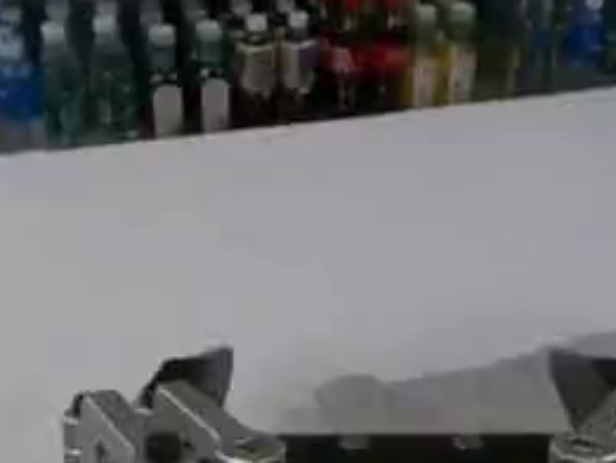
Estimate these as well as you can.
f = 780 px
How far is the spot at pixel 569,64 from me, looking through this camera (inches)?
55

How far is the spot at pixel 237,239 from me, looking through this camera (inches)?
14

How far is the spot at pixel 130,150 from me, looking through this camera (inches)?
17

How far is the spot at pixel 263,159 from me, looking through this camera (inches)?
17

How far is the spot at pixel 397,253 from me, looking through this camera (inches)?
14

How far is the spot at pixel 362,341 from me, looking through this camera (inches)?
12

